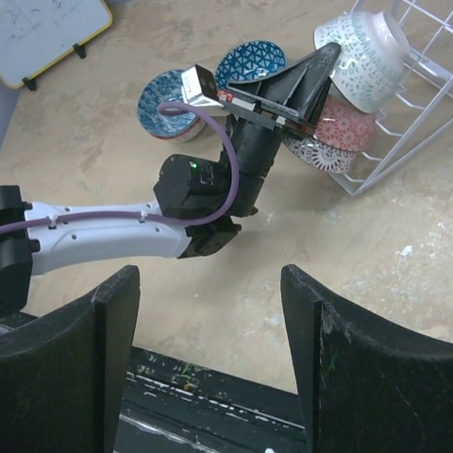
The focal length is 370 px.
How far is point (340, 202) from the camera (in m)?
0.517
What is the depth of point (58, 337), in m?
0.077
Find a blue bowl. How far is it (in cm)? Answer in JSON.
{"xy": [253, 60], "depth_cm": 60.2}
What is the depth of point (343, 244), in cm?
50.0
